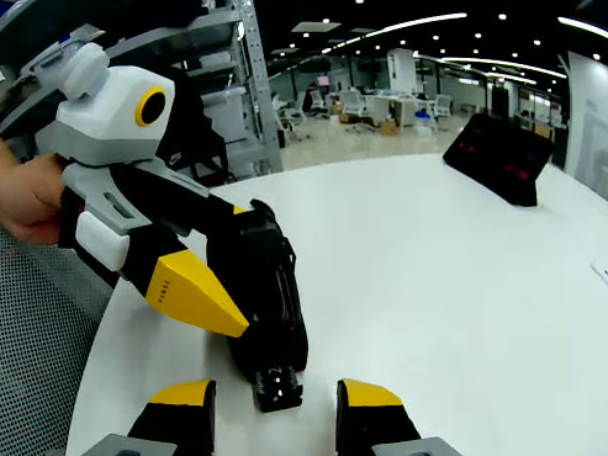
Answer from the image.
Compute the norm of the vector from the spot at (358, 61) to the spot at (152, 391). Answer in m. 6.568
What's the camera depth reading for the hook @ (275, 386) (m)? 0.127
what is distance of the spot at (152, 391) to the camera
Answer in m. 0.132
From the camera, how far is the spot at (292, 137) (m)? 4.214
